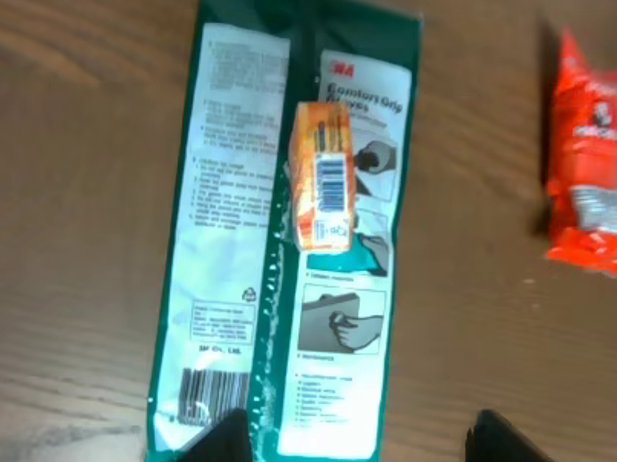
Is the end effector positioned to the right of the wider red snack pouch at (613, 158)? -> No.
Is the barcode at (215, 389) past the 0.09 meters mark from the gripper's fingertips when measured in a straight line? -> Yes.
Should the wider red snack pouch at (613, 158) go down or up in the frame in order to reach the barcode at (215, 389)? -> Down.
